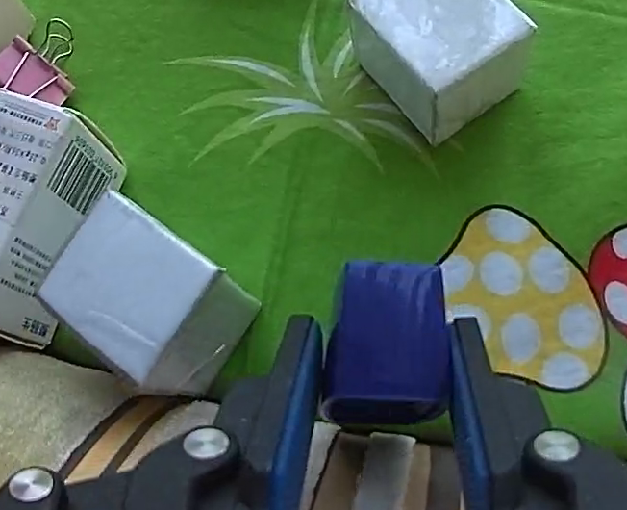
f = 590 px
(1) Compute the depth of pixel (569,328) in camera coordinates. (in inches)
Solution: 6.3in
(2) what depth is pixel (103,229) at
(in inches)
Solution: 5.6in
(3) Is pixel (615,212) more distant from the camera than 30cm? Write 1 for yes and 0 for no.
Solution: 0
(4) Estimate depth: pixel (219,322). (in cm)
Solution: 15.3cm
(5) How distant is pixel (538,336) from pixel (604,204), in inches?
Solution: 1.9in
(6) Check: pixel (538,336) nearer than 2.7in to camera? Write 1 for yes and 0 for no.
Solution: 0
